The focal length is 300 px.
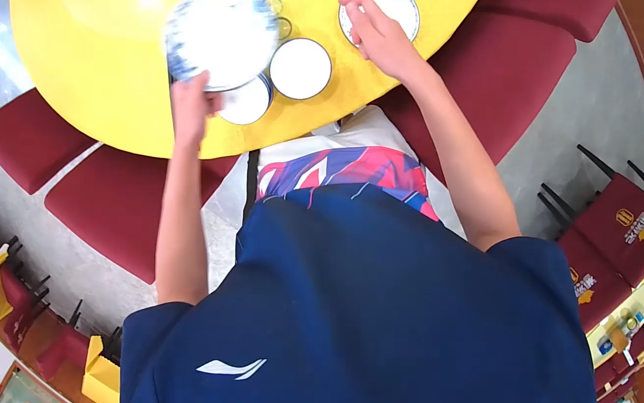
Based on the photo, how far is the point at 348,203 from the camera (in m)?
0.35

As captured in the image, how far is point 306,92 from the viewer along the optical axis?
0.53m

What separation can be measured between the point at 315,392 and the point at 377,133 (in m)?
0.55

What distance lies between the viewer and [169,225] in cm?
40.0

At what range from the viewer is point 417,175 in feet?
1.66

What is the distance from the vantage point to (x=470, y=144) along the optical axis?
338 mm

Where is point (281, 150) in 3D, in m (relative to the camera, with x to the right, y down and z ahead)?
(-0.088, -0.111, 0.648)

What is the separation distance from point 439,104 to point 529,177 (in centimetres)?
155.5

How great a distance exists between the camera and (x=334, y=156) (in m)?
0.52

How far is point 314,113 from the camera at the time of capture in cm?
64.6

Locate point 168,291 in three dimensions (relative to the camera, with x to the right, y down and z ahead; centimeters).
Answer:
(-21.9, 13.1, 37.9)

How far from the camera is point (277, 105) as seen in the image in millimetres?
629

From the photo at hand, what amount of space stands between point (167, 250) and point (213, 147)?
34.9cm

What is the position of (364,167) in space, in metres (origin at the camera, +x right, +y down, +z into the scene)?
(0.067, -0.053, 0.477)

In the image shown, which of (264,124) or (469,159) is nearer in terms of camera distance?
(469,159)

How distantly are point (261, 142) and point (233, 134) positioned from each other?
6.8cm

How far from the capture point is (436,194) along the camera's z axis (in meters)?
0.56

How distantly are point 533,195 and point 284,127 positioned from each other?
1.66m

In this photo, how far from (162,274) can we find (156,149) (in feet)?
1.61
